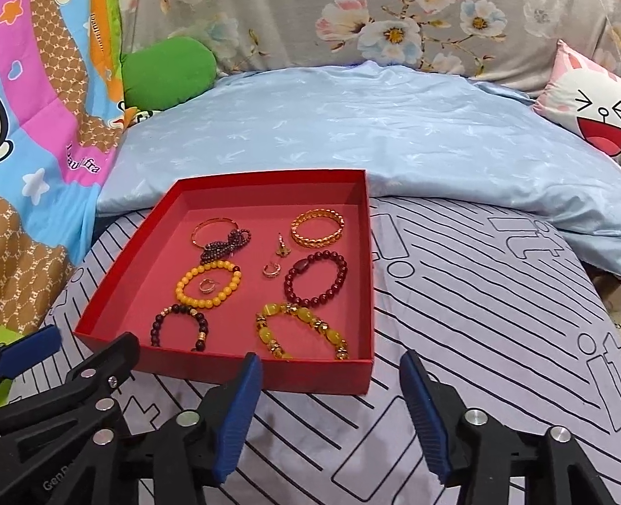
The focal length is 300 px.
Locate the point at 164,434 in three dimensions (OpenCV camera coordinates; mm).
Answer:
(-40, 47, 63)

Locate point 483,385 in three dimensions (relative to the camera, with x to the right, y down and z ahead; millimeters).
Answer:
(128, 96, 183)

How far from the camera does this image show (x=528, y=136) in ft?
1.695

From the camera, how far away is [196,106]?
742mm

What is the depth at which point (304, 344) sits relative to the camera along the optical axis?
227 millimetres

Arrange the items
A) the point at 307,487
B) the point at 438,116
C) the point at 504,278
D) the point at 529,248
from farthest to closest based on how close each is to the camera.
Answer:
the point at 438,116 > the point at 529,248 > the point at 504,278 > the point at 307,487

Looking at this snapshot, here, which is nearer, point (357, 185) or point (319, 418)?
point (319, 418)

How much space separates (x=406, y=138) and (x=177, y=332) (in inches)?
16.56

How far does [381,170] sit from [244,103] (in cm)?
48.6

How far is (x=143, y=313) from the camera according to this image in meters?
0.264

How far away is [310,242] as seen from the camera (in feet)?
1.015

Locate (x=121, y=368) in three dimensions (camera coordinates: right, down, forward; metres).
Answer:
(-0.086, 0.049, 0.110)

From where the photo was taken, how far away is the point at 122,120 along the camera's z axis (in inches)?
23.20

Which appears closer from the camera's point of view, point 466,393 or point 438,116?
point 466,393

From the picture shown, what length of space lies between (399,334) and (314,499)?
140mm

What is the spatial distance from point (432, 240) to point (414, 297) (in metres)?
0.086

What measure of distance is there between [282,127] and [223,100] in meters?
0.366

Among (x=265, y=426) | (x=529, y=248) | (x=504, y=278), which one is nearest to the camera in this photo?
(x=265, y=426)

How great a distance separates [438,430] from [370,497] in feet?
0.413

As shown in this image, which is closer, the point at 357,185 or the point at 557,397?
the point at 557,397

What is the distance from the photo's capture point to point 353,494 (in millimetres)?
141

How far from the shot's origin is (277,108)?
0.608 meters

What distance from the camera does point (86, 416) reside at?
0.065 metres
